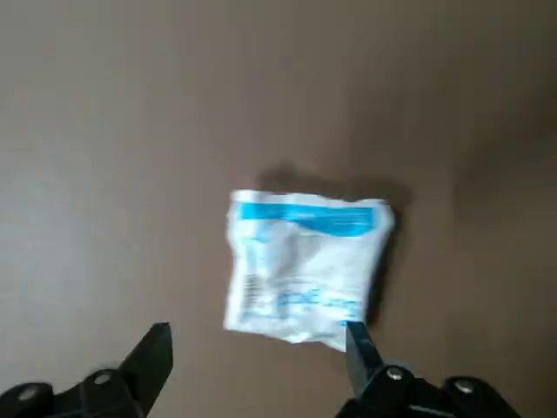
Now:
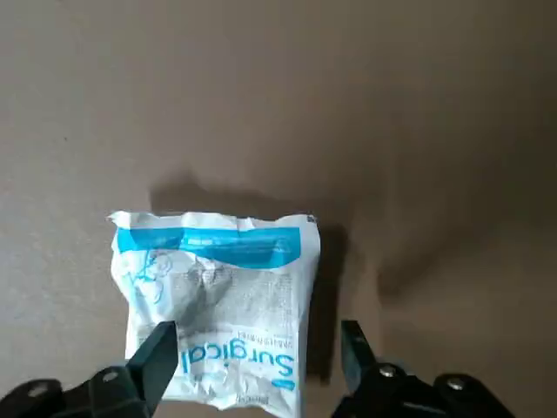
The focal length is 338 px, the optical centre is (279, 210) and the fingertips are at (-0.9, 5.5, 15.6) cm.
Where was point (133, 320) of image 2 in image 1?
[243, 271]
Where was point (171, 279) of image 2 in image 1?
[274, 241]
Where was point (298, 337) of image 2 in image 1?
[365, 289]
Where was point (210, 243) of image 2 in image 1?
[306, 216]
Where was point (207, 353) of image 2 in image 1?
[292, 299]
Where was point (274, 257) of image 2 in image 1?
[354, 228]
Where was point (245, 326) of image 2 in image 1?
[325, 279]
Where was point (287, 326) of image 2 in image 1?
[358, 280]
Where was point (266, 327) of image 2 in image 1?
[341, 281]
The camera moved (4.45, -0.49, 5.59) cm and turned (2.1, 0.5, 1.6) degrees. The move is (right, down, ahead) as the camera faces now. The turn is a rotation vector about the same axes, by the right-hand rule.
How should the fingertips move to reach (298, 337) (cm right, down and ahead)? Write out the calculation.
Same point in image 1: (365, 289)
Lens distortion: small
Corrected for the turn = (365, 289) rotated by (-2.1, -0.5, -1.6) degrees = (365, 300)
Shift in x = 365 − 298 = 67 px
Pixels from centre = 365 − 279 = 86 px
Depth = (focal length × move right − pixels from centre × move ahead) / shift = (338 × 4.45 − 86 × 5.59) / 67 = (1504.1 − 480.74) / 67 = 1023.36 / 67 = 15.3 cm
Right of the camera = (x − centre x) × depth / focal length = (298 − 279) × 15.3 / 338 = 0.9 cm
Down from the camera = (y − centre y) × depth / focal length = (337 − 210) × 15.3 / 338 = 5.7 cm
From the fingertips = (right, down, depth) − fingertips = (0.9, 5.7, 15.3) − (-0.9, 5.5, 15.6) = (1.8, 0.2, -0.3) cm
Would the fingertips close on that exact spot? yes
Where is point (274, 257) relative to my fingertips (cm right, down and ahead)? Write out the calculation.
Same point in image 1: (354, 228)
Lens distortion: small
Corrected for the turn = (354, 228) rotated by (-2.1, -0.5, -1.6) degrees = (352, 238)
Shift in x = 352 − 274 = 78 px
Pixels from centre = 352 − 279 = 73 px
Depth = (focal length × move right − pixels from centre × move ahead) / shift = (338 × 4.45 − 73 × 5.59) / 78 = (1504.1 − 408.07) / 78 = 1096.03 / 78 = 14.1 cm
Right of the camera = (x − centre x) × depth / focal length = (274 − 279) × 14.1 / 338 = -0.2 cm
Down from the camera = (y − centre y) × depth / focal length = (257 − 210) × 14.1 / 338 = 2.0 cm
From the fingertips = (right, down, depth) − fingertips = (-0.2, 2.0, 14.1) − (-0.9, 5.5, 15.6) = (0.7, -3.5, -1.5) cm
Would the fingertips close on that exact spot? no
